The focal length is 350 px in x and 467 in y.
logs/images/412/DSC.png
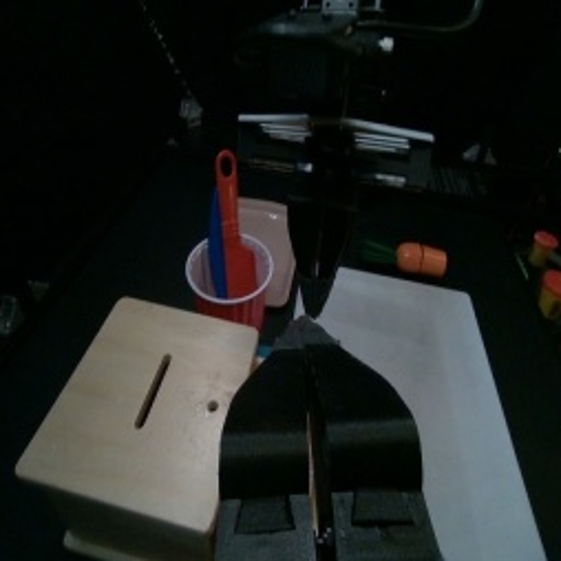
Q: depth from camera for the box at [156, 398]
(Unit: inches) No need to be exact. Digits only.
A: 11
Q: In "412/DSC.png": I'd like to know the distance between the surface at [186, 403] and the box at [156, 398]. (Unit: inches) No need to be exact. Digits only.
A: 1
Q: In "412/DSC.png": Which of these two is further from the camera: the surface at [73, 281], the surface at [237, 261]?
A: surface at [73, 281]
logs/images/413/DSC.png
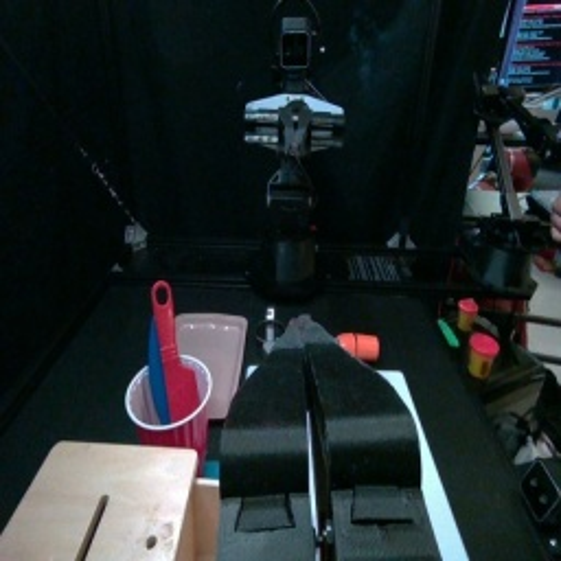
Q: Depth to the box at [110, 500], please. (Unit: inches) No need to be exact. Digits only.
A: 12
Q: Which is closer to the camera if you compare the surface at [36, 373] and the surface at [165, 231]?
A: surface at [36, 373]
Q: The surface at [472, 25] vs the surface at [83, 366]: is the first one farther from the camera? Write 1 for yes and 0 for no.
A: 1
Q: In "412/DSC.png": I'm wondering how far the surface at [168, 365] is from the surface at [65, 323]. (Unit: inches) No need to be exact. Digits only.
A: 10
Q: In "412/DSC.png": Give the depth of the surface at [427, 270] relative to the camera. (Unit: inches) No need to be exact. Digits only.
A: 21
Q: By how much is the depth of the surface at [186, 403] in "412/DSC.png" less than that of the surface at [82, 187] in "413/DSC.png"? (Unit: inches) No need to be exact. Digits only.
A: 17
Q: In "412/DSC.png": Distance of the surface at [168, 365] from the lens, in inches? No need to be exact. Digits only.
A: 12
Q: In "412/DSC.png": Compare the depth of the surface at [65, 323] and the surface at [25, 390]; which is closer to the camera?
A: surface at [25, 390]
